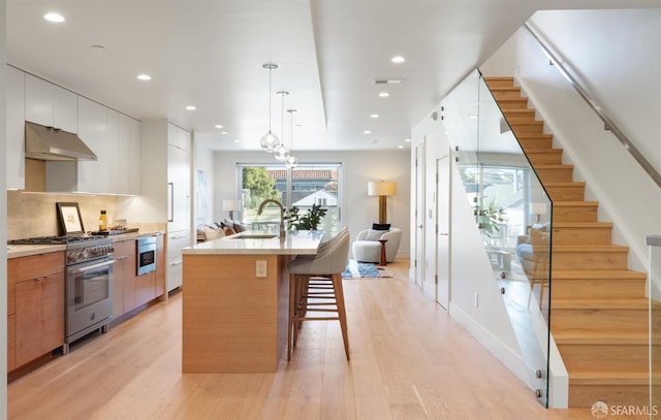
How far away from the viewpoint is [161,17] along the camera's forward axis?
2.80 meters

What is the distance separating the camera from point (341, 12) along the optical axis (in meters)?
2.94

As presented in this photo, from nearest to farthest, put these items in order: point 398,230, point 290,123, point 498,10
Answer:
point 498,10 < point 290,123 < point 398,230

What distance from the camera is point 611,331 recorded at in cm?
297

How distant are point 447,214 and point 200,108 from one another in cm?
320

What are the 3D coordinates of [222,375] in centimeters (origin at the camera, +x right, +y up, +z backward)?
(-76, -117, -320)

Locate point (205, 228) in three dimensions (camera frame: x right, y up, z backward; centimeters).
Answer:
(-226, -33, -816)

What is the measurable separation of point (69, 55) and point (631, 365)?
4.50 meters

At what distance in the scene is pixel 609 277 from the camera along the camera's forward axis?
3.23 m

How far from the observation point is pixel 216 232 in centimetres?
756

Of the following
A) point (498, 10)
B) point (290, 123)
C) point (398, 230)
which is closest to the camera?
point (498, 10)

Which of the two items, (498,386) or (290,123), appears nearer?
(498,386)

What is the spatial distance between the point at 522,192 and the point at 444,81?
1.79 meters

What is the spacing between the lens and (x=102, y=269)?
4.30m

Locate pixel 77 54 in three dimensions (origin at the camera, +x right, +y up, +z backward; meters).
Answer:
(-1.93, 1.19, -3.46)

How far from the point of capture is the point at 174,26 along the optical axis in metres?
2.95

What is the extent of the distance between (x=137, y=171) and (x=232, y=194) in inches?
192

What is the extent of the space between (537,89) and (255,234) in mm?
3336

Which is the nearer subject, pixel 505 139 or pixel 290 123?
pixel 505 139

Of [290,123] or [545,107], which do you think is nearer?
[545,107]

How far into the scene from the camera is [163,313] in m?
5.26

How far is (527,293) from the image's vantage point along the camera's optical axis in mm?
3041

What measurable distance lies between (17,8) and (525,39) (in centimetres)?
470
